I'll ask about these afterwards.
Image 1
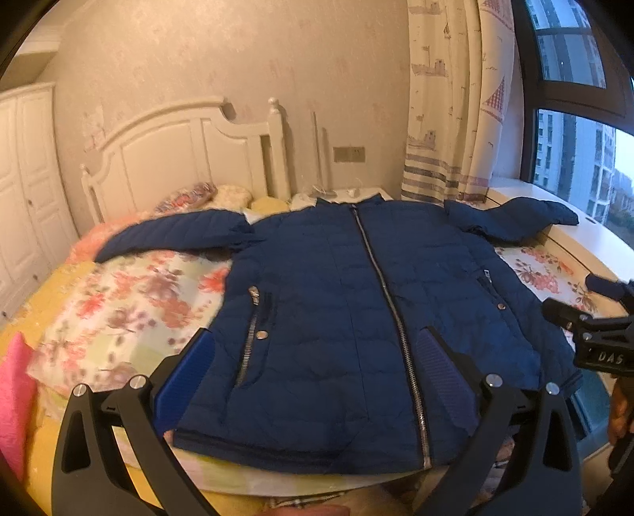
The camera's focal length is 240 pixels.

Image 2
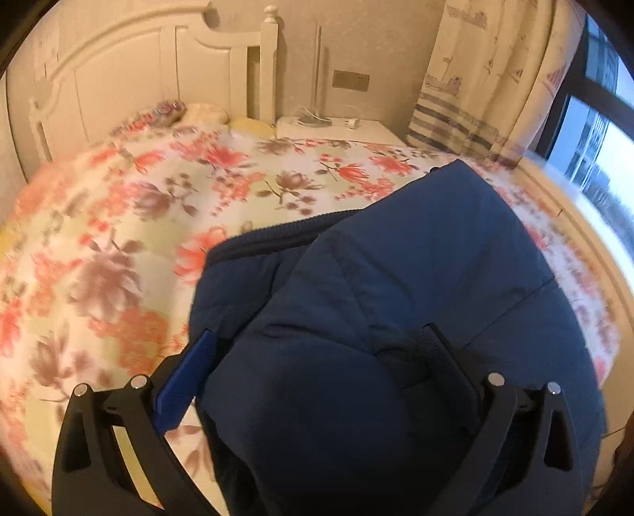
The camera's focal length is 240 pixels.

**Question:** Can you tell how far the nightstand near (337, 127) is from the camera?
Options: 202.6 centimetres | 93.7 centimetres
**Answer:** 93.7 centimetres

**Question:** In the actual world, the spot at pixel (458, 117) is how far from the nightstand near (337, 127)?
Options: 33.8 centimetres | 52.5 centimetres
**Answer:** 52.5 centimetres

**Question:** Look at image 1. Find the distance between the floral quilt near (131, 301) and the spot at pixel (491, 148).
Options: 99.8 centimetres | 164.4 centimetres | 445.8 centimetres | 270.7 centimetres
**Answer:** 99.8 centimetres

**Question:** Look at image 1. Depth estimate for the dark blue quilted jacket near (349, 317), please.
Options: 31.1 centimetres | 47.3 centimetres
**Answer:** 31.1 centimetres

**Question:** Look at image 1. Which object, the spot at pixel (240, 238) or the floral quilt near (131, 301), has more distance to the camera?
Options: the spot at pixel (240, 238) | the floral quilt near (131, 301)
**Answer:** the spot at pixel (240, 238)

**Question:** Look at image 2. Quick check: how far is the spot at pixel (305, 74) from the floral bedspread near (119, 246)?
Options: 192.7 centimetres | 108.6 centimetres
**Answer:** 108.6 centimetres

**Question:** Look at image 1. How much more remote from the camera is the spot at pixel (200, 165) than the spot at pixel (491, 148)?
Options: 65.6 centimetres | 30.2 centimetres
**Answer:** 65.6 centimetres

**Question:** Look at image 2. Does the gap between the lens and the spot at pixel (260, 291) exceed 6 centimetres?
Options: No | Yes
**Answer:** Yes

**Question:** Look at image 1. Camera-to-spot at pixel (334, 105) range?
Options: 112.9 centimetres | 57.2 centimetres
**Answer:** 112.9 centimetres

